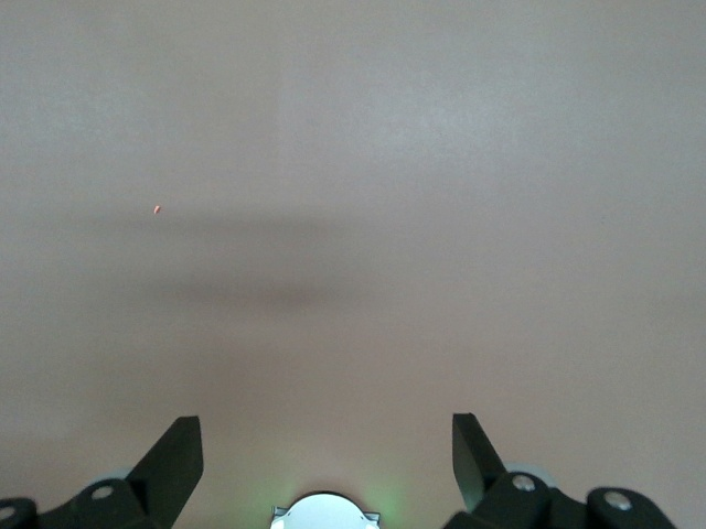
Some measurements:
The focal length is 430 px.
Of pixel (105, 109) and pixel (55, 385), the one nearer the lens is pixel (105, 109).
The distance separating pixel (601, 298) and pixel (105, 109) is roughly 0.773 m.
The 3D distance between pixel (410, 269) and pixel (320, 423) comes to 0.300 m.
The estimated distance from pixel (578, 104) to pixel (55, 385) is 0.912 m.
Of pixel (541, 495) and pixel (601, 298), the camera is farther from pixel (601, 298).
The z-distance from the camera to pixel (410, 269) is 0.639 m.
In this image, the depth of pixel (320, 423) is roughly 0.706 m.
Looking through the camera, pixel (578, 104) is about 0.578 m away.
